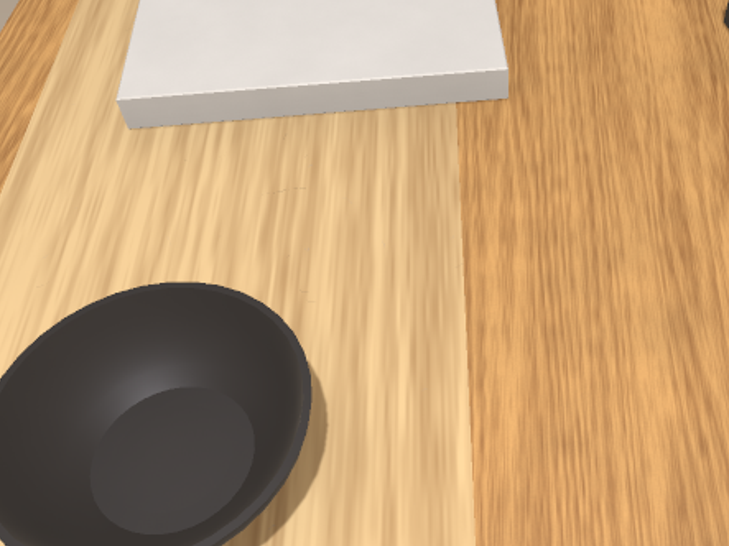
Question: The box at (313, 22) is how far from the bowl at (142, 431)?
Answer: About 23.8 cm.

Question: Work out how far the point at (374, 63) is from the point at (83, 328).
Answer: About 19.6 cm.

Question: distance from camera to the box at (313, 22)?
Answer: About 48.1 cm.

Question: Is the bowl at (142, 431) at a shallower depth than the point at (374, 63)? Write 1 for yes and 0 for no.
Answer: 1

